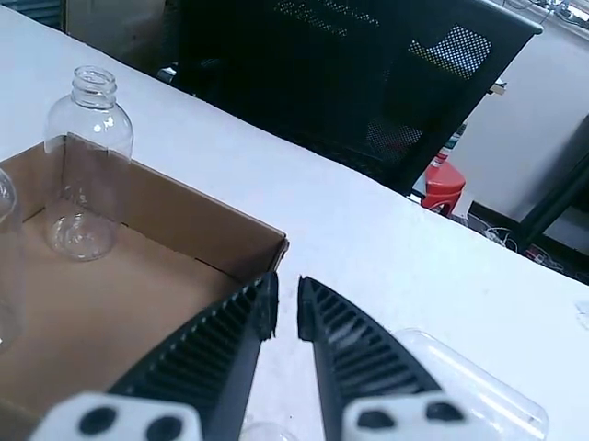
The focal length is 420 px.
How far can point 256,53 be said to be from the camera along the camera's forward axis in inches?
22.14

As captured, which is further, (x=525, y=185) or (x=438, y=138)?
(x=525, y=185)

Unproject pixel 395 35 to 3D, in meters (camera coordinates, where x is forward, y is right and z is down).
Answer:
(0.509, 0.128, -0.218)

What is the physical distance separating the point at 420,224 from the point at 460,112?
0.195 meters

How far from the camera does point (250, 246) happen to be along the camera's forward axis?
10.39 inches

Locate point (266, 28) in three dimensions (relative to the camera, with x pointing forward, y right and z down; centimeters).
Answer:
(54.0, -3.0, -24.0)

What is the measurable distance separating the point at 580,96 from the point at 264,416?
1.408m

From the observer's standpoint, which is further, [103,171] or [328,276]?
[328,276]

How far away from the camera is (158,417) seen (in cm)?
7.3

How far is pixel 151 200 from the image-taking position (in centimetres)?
26.5

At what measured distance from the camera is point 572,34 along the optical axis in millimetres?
1149

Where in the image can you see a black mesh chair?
(386, 63)

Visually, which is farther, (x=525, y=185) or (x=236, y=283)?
(x=525, y=185)

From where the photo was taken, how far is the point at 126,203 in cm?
26.6

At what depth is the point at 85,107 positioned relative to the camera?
20.0cm

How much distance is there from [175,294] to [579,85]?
1390 mm

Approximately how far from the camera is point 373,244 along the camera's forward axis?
0.375 metres

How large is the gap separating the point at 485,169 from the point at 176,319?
4.552 ft
